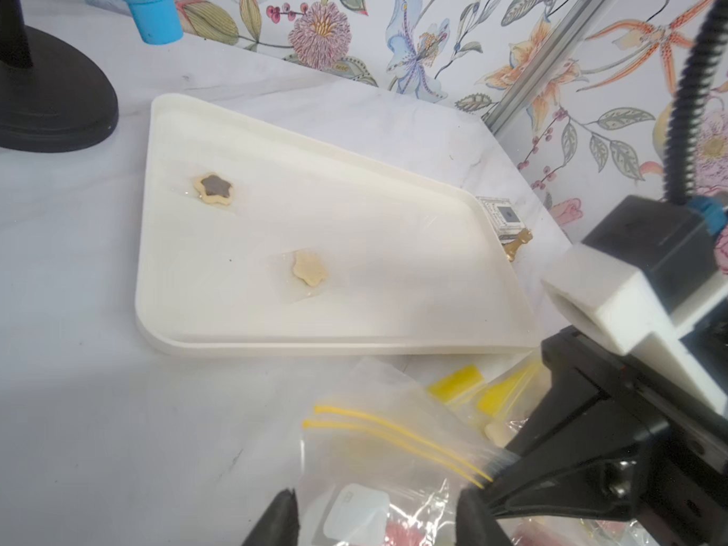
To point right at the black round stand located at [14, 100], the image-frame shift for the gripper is up.
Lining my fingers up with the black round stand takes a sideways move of 239 millimetres to the left.
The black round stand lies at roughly 233 millimetres from the camera.
